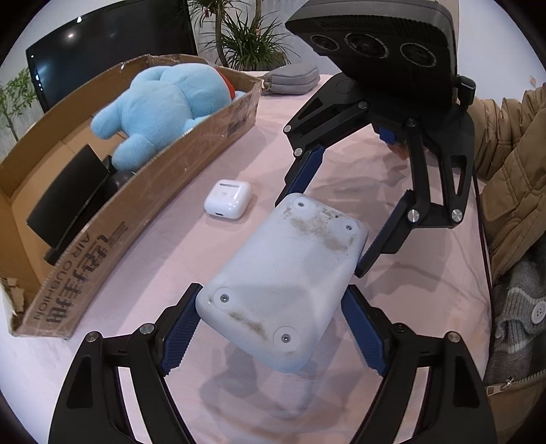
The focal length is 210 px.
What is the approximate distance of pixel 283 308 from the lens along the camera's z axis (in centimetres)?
10.9

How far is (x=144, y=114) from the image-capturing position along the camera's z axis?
165 millimetres

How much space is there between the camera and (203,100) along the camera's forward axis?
0.649ft

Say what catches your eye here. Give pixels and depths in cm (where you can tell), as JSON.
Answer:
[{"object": "long cardboard box", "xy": [137, 219], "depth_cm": 16.6}, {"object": "blue plush toy", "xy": [167, 106], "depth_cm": 17.3}, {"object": "grey pouch", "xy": [290, 80]}, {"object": "white earbud case", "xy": [228, 203], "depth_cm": 18.7}]

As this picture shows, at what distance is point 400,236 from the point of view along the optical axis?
11.0 cm

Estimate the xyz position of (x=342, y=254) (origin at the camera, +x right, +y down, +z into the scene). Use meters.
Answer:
(0.045, 0.018, 0.130)

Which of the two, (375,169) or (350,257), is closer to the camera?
(350,257)

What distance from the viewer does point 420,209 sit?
0.323 ft

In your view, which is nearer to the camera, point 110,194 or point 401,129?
point 401,129

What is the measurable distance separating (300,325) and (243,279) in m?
0.04

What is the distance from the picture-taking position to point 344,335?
14.1 centimetres

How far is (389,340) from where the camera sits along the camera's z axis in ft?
0.24

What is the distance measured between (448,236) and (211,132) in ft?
0.93

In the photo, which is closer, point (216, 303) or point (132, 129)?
point (216, 303)

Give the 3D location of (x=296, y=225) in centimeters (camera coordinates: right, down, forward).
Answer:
(1.6, -0.1, 13.8)

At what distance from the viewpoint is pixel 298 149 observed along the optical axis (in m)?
0.16

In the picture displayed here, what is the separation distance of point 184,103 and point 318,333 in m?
0.24

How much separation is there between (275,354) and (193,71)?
280 mm
